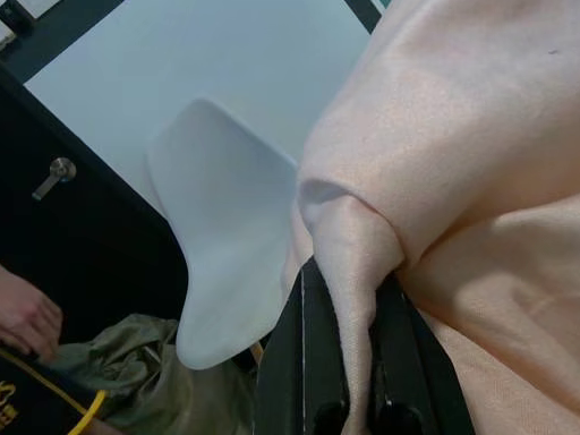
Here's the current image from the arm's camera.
Question: How far does point column 303, row 190 lie from the point of view of this shot? Roughly is fine. Write numbers in words.
Answer: ten centimetres

Question: Find which of point column 321, row 162 and point column 460, row 428 lies farther from the camera.
Answer: point column 321, row 162

Question: Find the depth of point column 93, row 399. Roughly is fine. Write numbers in words.
Answer: seventy-three centimetres

Question: For this image, determine the depth of point column 113, row 352. Roughly is fine. Write numbers in words.
Answer: one hundred seventeen centimetres

Question: Which one is more distant from the lens: point column 412, row 47 or point column 238, row 303?
Answer: point column 238, row 303

